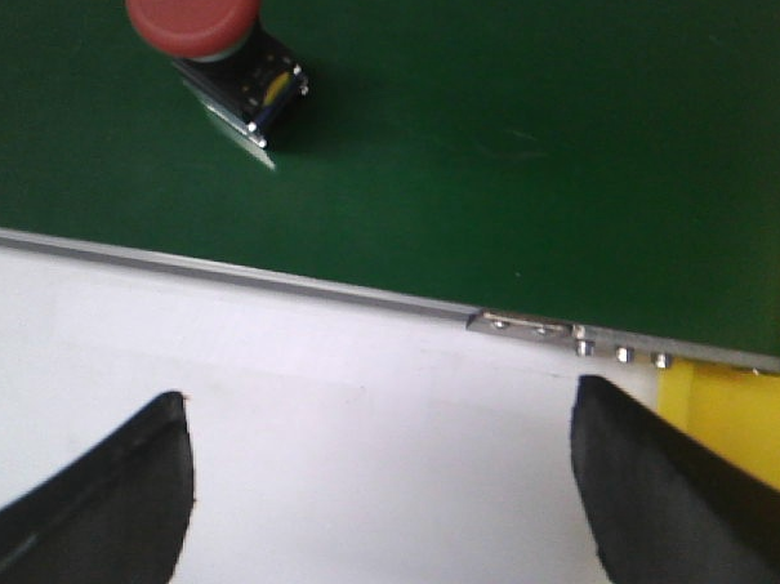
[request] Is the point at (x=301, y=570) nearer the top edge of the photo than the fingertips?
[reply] no
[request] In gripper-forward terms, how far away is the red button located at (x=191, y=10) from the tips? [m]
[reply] approximately 0.080 m
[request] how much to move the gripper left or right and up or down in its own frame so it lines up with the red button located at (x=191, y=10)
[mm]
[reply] left: 50 mm, then up: 74 mm
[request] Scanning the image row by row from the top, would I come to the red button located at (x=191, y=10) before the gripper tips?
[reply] yes
